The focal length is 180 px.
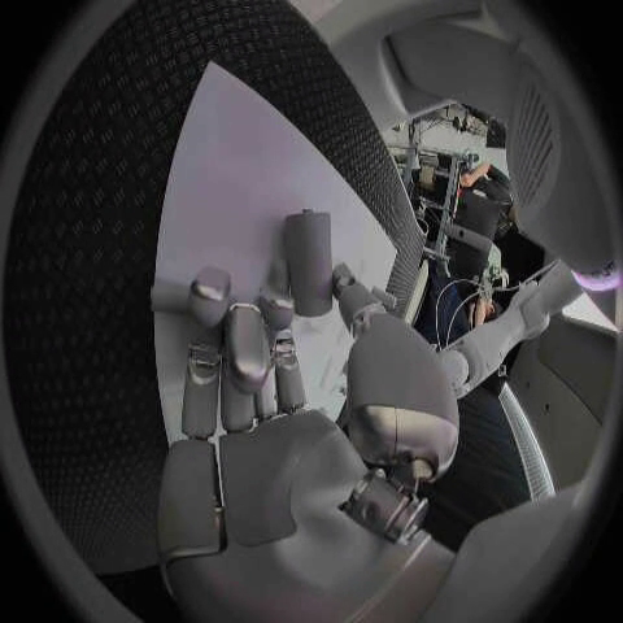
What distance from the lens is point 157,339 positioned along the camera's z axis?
8.3cm

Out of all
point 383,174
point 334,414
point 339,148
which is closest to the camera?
point 339,148

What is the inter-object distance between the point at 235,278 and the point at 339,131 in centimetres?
14.4

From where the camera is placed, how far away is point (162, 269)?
0.248 feet

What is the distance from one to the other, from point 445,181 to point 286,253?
1.618 metres

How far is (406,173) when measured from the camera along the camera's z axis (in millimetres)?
1003

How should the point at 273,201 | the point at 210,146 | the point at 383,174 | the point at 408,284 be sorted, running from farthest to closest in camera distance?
the point at 408,284, the point at 383,174, the point at 273,201, the point at 210,146

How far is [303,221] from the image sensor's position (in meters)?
0.111

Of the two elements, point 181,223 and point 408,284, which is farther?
point 408,284

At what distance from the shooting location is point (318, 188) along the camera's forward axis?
0.137 m

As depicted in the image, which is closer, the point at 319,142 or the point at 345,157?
the point at 319,142

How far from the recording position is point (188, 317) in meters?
0.096

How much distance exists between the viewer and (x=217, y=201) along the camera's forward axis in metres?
0.086

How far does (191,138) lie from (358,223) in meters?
0.184

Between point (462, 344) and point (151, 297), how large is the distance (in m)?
0.553

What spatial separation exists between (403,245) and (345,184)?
286mm

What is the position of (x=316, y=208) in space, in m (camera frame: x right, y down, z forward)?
(0.008, -0.071, 0.142)

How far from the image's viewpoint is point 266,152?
0.313 ft

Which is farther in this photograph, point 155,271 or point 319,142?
point 319,142

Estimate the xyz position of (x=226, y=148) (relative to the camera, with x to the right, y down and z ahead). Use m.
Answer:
(-0.046, -0.075, 0.078)

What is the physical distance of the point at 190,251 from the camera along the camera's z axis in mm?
84

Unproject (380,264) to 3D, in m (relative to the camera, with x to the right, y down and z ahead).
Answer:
(0.130, -0.065, 0.287)

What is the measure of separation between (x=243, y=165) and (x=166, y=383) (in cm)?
12.7
